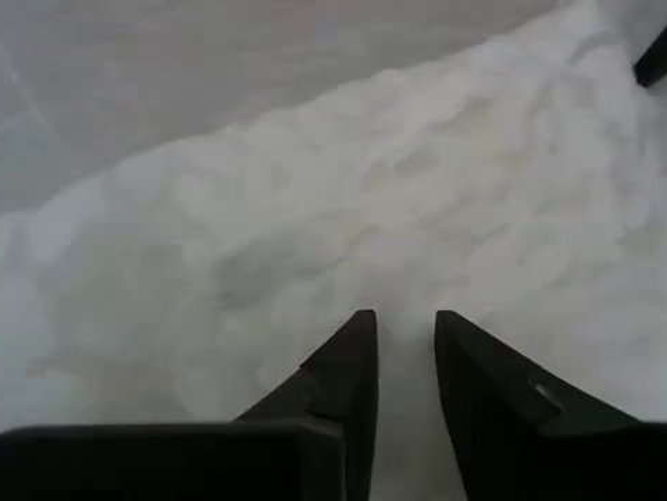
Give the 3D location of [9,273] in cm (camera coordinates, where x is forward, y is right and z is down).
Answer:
(11.6, -8.0, 0.6)

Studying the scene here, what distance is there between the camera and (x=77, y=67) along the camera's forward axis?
0.140 meters

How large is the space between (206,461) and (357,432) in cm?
3.5

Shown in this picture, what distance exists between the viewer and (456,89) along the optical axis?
141mm

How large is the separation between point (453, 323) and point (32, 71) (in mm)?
139

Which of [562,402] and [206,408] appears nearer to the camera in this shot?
[562,402]

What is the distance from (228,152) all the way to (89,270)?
0.155ft

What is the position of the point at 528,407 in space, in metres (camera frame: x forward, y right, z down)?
(0.060, 0.027, 0.022)

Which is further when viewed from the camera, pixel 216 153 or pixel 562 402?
pixel 216 153

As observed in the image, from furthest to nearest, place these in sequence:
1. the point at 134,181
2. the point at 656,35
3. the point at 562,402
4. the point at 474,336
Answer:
the point at 656,35 → the point at 134,181 → the point at 474,336 → the point at 562,402

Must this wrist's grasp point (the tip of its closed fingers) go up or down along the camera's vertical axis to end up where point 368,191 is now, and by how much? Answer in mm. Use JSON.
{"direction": "up", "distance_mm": 37}

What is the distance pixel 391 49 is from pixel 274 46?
40mm

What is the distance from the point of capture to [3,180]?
12.6 cm

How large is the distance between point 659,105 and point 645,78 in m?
0.011

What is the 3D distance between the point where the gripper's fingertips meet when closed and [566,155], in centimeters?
7.9

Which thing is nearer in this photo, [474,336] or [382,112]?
[474,336]

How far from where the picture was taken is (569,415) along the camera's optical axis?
0.057 metres

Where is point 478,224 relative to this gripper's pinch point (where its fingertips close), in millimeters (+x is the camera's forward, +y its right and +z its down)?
(19, 24, -28)

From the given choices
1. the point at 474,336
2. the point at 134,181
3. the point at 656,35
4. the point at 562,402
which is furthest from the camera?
the point at 656,35

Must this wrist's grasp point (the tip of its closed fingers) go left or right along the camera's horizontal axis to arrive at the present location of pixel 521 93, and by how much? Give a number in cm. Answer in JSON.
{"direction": "right", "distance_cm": 4.4}

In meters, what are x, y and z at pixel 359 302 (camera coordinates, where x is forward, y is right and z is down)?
(0.117, 0.007, 0.014)

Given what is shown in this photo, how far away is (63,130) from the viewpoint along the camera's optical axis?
0.133 m

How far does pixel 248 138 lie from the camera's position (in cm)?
13.1

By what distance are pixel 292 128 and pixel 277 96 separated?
0.019 m

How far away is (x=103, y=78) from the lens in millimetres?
140

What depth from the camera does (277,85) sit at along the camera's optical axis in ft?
0.482

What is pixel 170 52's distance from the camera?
0.478 feet
